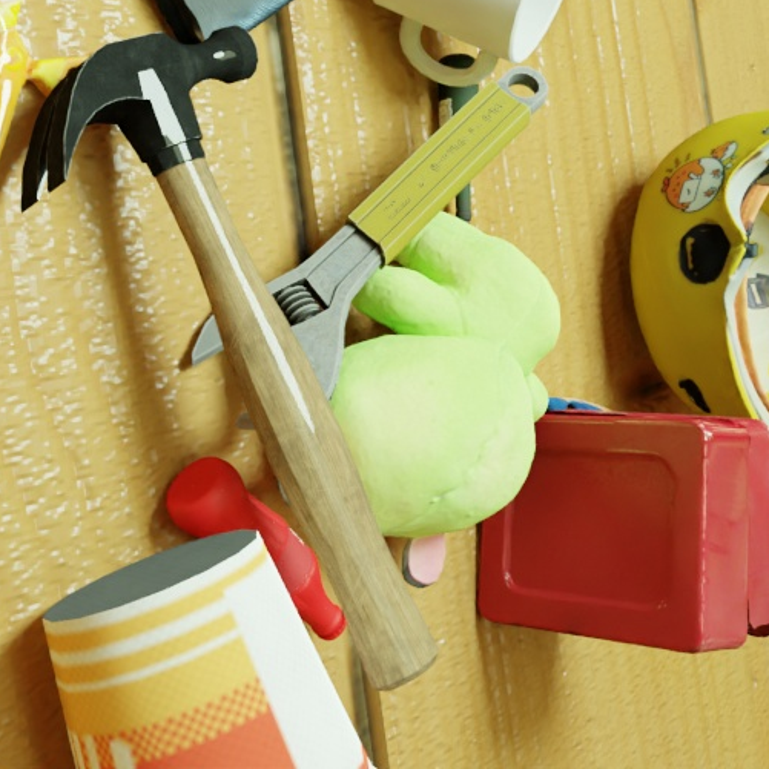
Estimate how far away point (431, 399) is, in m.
0.69
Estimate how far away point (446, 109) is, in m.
0.83
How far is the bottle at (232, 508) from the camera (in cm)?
67.2
